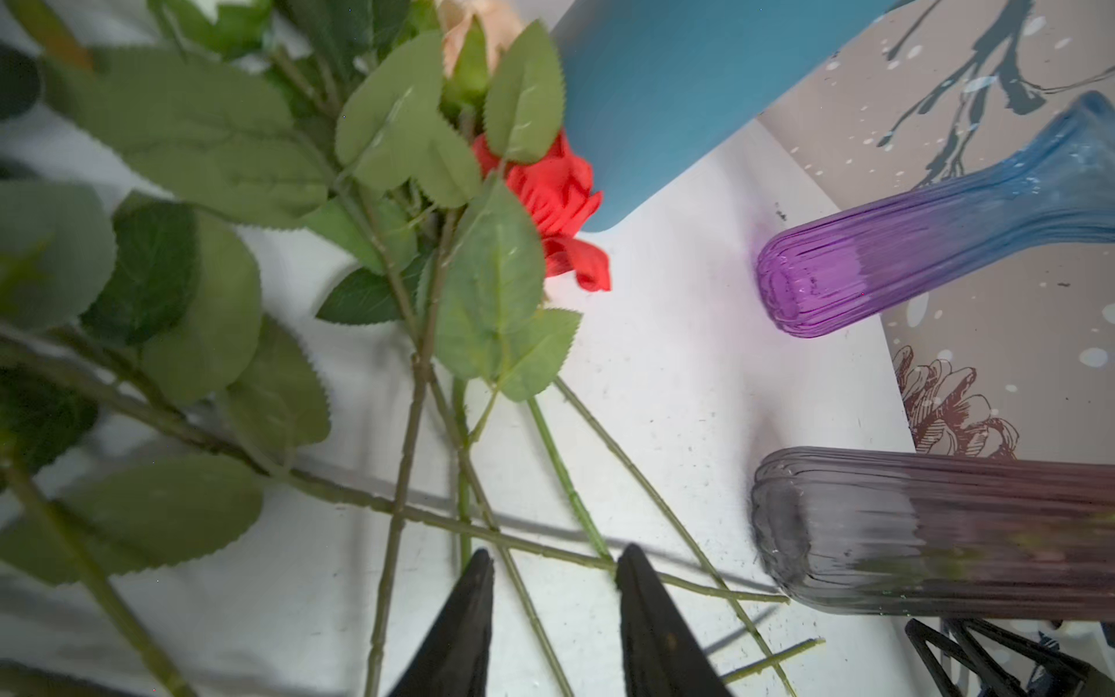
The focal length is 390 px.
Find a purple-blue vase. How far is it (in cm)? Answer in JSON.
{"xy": [849, 265], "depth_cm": 34.2}
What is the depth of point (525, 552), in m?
0.17
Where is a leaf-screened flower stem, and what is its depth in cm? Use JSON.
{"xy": [659, 502], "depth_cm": 22.9}
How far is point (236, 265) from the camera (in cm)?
12.1
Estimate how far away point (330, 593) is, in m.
0.13
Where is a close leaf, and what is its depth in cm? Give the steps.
Pixel: (195, 122)
Edge pixels: (161, 185), (211, 61)
Span in pixels = sqrt((211 - 161)^2 + (185 - 61)^2) = 134 px
Physical span ≈ 4.1 cm
Distance = focal length * physical span / span in pixels = 390 * 4.1 / 134 = 11.9 cm
